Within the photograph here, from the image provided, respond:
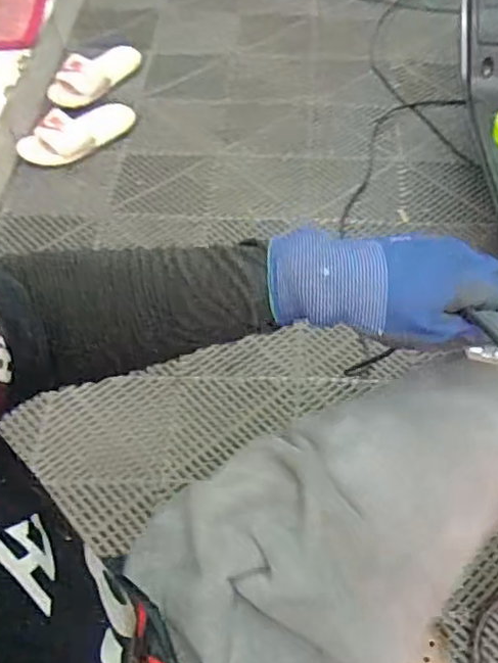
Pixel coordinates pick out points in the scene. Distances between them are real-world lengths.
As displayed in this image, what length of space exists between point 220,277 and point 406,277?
0.399 ft

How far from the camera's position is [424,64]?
1.516 meters

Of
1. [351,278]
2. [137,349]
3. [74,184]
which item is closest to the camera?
[351,278]

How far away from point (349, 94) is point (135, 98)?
0.463 metres

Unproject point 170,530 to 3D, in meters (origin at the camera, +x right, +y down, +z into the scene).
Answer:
(-0.064, 0.166, 0.497)

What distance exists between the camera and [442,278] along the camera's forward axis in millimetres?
401

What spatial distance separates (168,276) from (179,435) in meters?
0.578

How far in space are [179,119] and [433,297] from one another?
1.148 metres

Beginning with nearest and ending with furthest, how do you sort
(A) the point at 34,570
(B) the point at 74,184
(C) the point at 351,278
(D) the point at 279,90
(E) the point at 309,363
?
(A) the point at 34,570 → (C) the point at 351,278 → (E) the point at 309,363 → (B) the point at 74,184 → (D) the point at 279,90

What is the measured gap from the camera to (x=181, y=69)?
163.8 centimetres

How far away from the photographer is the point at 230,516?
0.443 metres

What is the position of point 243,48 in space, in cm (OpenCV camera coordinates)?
(1.2, -66.1, 166.7)

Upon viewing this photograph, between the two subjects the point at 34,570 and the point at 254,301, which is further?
the point at 254,301

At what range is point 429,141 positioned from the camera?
1344 mm

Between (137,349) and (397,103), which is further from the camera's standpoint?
(397,103)

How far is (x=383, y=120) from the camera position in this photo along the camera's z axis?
4.655ft

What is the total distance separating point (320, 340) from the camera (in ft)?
3.399

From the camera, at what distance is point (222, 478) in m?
0.464

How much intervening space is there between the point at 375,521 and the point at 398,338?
0.439 ft

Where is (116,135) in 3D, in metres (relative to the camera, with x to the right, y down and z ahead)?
(-0.249, -0.376, 1.413)

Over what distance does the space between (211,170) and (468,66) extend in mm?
615

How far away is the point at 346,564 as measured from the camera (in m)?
0.406

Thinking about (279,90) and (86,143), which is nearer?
(86,143)
